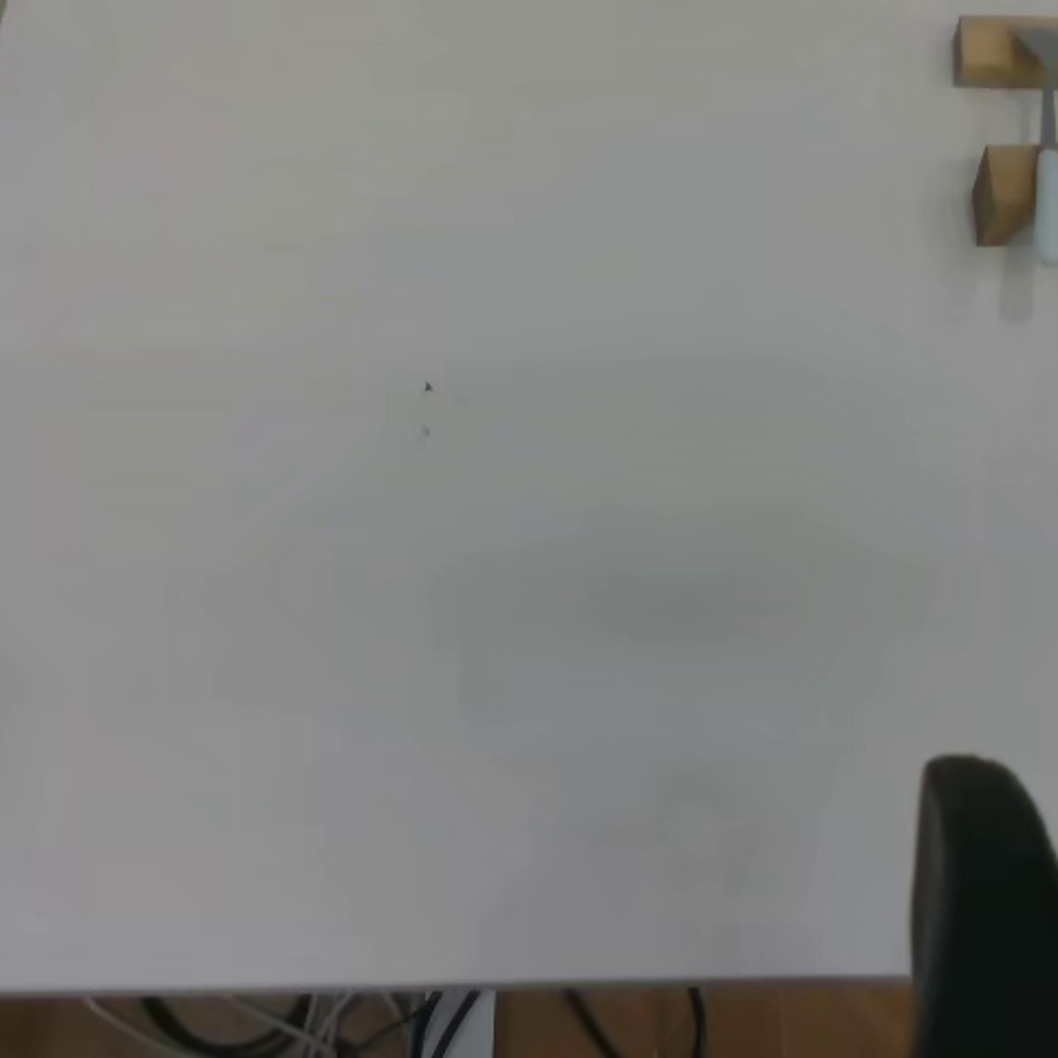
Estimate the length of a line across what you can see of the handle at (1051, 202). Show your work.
True size ≈ 4.8 cm
Edges: (1051, 148), (1051, 263)
Apparent size = 263 − 148 = 115 px
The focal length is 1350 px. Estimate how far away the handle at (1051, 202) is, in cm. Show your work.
Depth = focal length × true size ÷ apparent size = 1350 × 4.8 ÷ 115 = 56.3 cm
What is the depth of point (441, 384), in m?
0.558
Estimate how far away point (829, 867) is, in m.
0.471
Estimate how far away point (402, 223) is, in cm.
59.3
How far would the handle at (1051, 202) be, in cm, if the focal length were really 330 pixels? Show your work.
Depth = focal length × true size ÷ apparent size = 330 × 4.8 ÷ 115 = 13.8 cm
